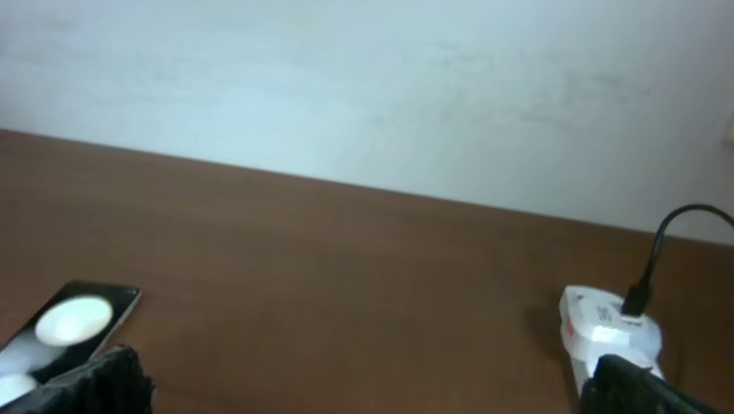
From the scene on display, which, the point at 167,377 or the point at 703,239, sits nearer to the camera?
the point at 167,377

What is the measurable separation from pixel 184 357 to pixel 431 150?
39.5cm

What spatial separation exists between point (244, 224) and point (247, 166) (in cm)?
15.9

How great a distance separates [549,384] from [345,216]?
304 millimetres

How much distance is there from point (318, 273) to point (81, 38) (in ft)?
1.573

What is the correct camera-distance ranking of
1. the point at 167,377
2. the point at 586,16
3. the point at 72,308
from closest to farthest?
the point at 167,377, the point at 72,308, the point at 586,16

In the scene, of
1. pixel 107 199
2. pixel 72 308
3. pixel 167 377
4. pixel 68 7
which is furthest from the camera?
pixel 68 7

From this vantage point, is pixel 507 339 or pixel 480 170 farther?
pixel 480 170

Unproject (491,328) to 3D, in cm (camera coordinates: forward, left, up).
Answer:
(43.8, -11.8, -11.4)

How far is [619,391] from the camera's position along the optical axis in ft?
0.276

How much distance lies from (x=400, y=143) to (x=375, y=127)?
0.129ft

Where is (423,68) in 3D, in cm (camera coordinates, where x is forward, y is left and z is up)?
(57.7, -7.0, 17.2)

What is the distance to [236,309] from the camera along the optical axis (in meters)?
0.430

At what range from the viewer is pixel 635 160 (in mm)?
586

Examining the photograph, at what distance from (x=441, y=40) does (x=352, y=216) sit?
240 millimetres

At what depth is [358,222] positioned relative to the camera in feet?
1.914

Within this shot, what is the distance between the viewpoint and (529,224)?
0.614 metres

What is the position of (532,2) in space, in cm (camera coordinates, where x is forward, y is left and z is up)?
(52.1, -18.7, 23.2)

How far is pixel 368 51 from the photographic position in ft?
1.901

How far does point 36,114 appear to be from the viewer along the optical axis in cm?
70.7

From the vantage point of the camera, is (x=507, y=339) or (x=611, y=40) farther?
(x=611, y=40)

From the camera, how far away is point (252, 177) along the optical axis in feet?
2.175

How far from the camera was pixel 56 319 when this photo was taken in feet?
1.287
